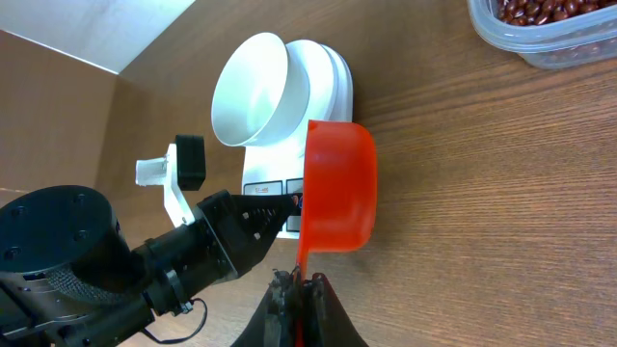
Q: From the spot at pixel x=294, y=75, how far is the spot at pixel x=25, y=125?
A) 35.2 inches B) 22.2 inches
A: A
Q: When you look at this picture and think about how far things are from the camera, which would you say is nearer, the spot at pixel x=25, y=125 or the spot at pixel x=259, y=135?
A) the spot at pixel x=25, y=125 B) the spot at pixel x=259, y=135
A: B
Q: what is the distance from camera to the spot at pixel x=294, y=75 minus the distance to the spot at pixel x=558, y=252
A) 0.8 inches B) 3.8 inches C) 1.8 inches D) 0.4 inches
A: B
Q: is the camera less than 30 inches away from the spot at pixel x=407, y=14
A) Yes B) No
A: A
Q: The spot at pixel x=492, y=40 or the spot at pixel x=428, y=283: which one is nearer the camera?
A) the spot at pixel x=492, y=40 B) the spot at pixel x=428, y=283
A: A
